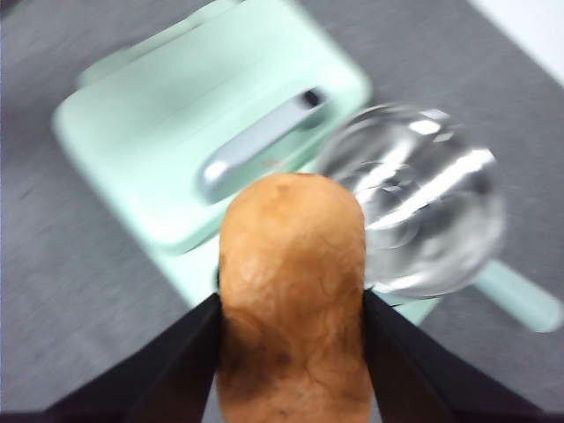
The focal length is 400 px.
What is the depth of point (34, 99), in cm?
41.9
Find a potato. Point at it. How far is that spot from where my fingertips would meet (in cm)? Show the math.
Where the fingertips would meet: pixel (292, 305), depth ≈ 12.3 cm
Potato: pixel (293, 300), depth ≈ 10.9 cm
Ahead = object depth - fingertip depth = 10.9 - 12.3 = -1.4 cm
Right of the fingertips ≈ 0.0 cm
Down from the fingertips ≈ -0.5 cm
Distance = sqrt(ahead^2 + right^2 + down^2) = sqrt((-1.4)^2 + 0.0^2 + (-0.5)^2) = 1.5 cm
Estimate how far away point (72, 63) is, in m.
0.440
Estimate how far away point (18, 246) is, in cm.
37.0
